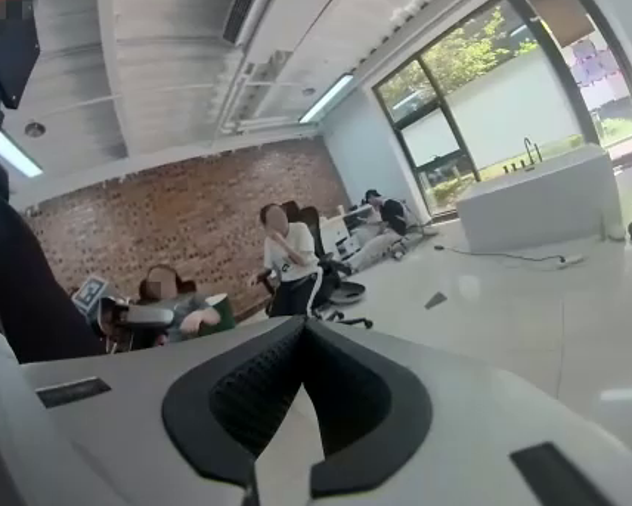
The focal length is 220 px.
How far back from the lens is the spot at [324, 173], in feet?
25.3
How much distance lies between the spot at [366, 36] and the spot at [424, 64], point to point, in feet?
6.4
If I'm looking through this camera, how far away is the spot at [366, 36], in feet?
12.4
the depth at the spot at [392, 264], in feet?
17.6
